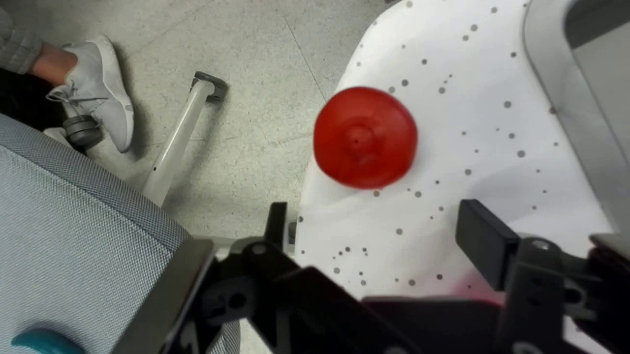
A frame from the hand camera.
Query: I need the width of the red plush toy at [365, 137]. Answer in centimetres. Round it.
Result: About 4cm across.
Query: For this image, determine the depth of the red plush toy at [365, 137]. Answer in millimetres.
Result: Roughly 140mm.
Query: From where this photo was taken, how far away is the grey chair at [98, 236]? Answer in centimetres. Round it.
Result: Roughly 31cm.
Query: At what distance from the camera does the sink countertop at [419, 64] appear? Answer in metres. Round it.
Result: Maybe 0.16m.
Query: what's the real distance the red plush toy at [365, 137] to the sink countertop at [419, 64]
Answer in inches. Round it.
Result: Straight line: 2in.
